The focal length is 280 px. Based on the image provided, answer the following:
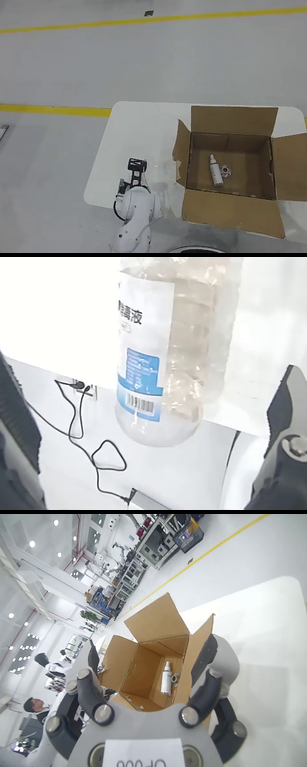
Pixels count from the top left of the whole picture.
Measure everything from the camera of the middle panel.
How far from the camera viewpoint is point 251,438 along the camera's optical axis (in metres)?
0.59

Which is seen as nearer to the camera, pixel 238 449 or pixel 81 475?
pixel 238 449

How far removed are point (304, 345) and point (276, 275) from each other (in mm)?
51

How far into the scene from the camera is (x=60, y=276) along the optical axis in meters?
0.24

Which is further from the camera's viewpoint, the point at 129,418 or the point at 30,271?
the point at 30,271

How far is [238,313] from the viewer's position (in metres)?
0.20

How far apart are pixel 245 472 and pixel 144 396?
49.4cm

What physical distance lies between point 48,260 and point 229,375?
193 mm

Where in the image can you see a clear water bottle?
[172, 306]

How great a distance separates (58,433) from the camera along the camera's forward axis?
4.391ft

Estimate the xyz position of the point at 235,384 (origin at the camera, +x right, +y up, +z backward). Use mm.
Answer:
(65, 0, -220)

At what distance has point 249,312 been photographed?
19.2cm

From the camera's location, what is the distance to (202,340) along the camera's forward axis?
173 mm

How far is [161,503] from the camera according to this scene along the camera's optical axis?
1.24 metres

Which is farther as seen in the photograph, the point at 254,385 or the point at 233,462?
the point at 233,462

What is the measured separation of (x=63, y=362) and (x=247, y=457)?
1.484ft

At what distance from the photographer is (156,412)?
18.3cm

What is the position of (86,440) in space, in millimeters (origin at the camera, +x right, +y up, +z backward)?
(-301, -257, -1270)
